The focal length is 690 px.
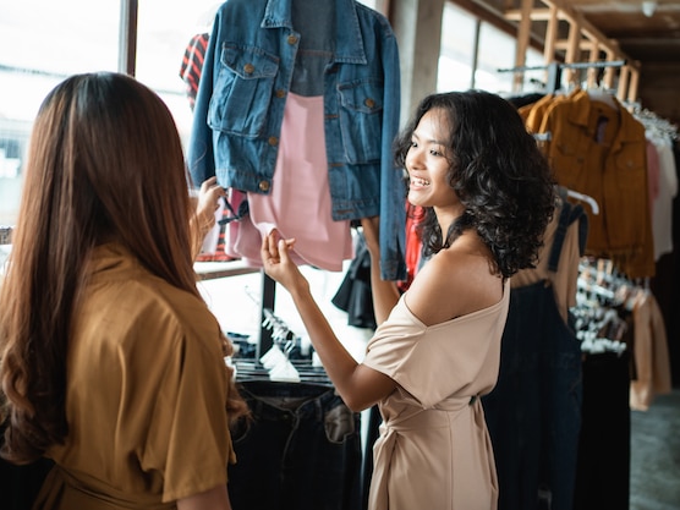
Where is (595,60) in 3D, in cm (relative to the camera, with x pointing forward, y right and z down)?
(460, 170, -130)

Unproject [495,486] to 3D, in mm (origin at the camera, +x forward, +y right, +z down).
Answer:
(1752, 396, 587)

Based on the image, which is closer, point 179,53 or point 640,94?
point 179,53

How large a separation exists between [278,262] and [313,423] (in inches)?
16.0

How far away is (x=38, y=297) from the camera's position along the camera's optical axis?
100 centimetres

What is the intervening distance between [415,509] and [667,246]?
2988 millimetres

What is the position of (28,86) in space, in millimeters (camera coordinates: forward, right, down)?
(1740, -782, -424)

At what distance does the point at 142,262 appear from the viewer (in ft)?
3.30

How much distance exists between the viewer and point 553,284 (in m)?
2.33

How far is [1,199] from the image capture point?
1703mm

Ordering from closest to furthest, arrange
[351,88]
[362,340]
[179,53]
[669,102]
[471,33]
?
1. [351,88]
2. [179,53]
3. [362,340]
4. [471,33]
5. [669,102]

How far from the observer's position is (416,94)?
9.73 ft

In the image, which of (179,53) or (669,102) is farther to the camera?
(669,102)

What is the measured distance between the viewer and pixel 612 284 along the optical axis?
388 centimetres

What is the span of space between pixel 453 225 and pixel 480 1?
2.89m

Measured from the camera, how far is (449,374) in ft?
4.95

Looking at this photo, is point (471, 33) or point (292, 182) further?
point (471, 33)

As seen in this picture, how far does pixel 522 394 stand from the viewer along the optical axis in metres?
2.32

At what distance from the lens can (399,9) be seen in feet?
9.62

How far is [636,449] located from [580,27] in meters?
2.66

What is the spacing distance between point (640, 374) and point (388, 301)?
2.24 m

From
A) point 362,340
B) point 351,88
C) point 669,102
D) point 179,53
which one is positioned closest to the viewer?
point 351,88

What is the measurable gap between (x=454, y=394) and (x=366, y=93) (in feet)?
2.74
